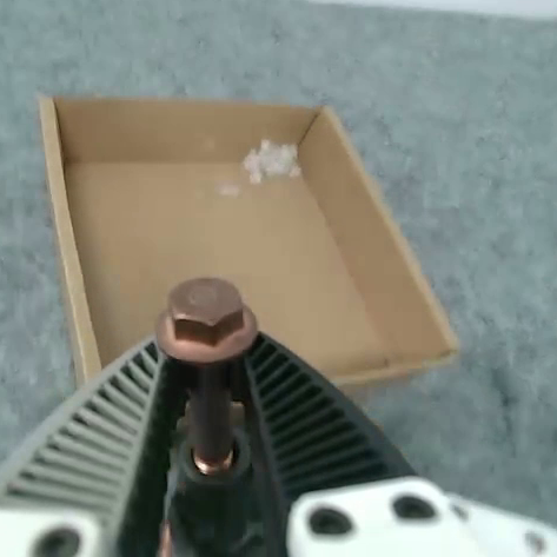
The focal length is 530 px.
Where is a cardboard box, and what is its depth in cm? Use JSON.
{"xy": [313, 250], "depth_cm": 28.6}
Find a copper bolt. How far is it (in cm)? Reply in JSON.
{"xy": [206, 330], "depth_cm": 10.8}
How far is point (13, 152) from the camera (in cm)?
27.0
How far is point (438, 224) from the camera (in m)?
0.331
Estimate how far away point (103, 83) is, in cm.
31.9
